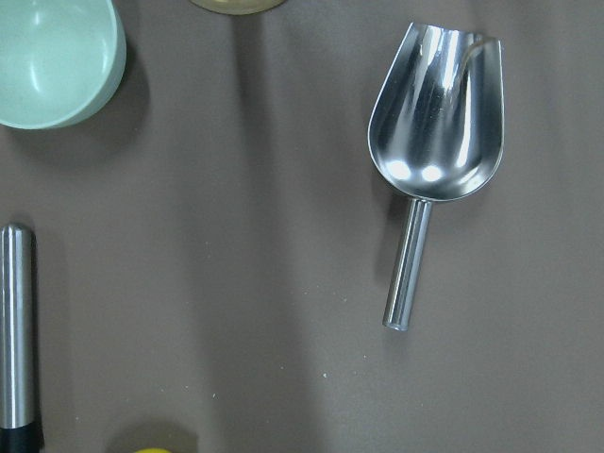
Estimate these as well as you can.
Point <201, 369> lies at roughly 37 cm from the camera.
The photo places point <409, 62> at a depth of 33 cm.
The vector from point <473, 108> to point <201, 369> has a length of 30 cm.
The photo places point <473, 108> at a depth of 33 cm.
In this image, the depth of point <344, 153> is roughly 36 cm.
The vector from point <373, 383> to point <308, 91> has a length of 25 cm.
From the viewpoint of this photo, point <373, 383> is 36 cm away.
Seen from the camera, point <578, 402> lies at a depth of 35 cm.
